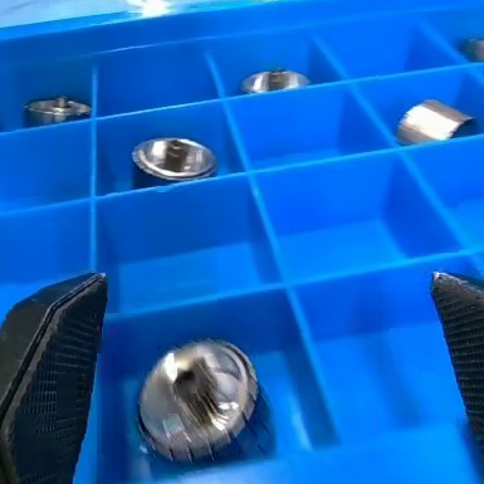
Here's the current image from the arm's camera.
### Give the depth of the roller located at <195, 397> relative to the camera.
13.0 cm.

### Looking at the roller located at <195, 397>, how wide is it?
3.3 cm.

